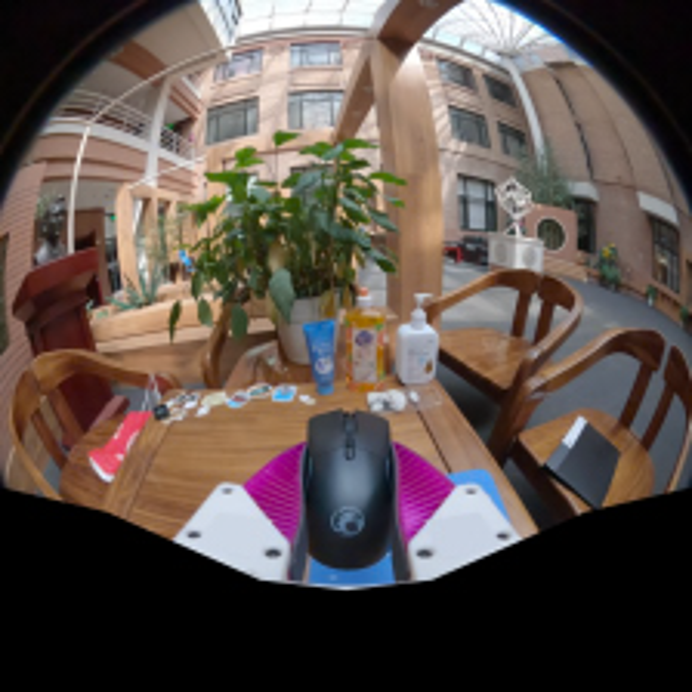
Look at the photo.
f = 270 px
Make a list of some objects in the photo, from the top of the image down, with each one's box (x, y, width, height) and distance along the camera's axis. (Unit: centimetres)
- white metal sculpture: [494, 176, 40, 59]; 434.8 cm
- wooden chair: [426, 269, 158, 142]; 96.3 cm
- orange liquid bottle: [343, 287, 43, 105]; 51.9 cm
- white pump bottle: [395, 293, 44, 90]; 55.1 cm
- wooden chair: [201, 300, 74, 89]; 90.6 cm
- blue tube: [303, 321, 31, 74]; 53.5 cm
- small sticker: [247, 383, 25, 16]; 60.0 cm
- small sticker: [272, 386, 25, 16]; 58.8 cm
- small sticker: [226, 389, 24, 19]; 56.5 cm
- small sticker: [201, 392, 25, 16]; 56.2 cm

